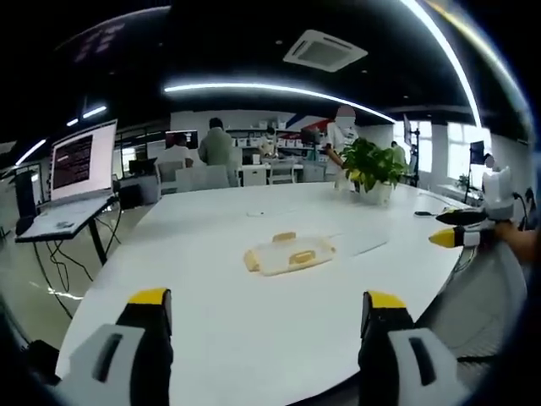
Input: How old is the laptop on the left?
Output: Can't tell from the photo.
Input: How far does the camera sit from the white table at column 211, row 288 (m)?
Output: 0.290
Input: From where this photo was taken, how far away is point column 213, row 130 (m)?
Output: 2.374
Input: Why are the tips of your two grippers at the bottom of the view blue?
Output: They aren't blue; the tips of those grippers are yellow.
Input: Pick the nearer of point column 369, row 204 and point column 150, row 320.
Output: point column 150, row 320
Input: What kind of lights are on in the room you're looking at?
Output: Long, bright white strip lights glow against a dark ceiling.
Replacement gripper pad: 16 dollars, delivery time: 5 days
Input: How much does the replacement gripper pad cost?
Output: The replacement gripper pad costs 16 dollars.
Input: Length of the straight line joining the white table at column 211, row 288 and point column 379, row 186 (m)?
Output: 0.815
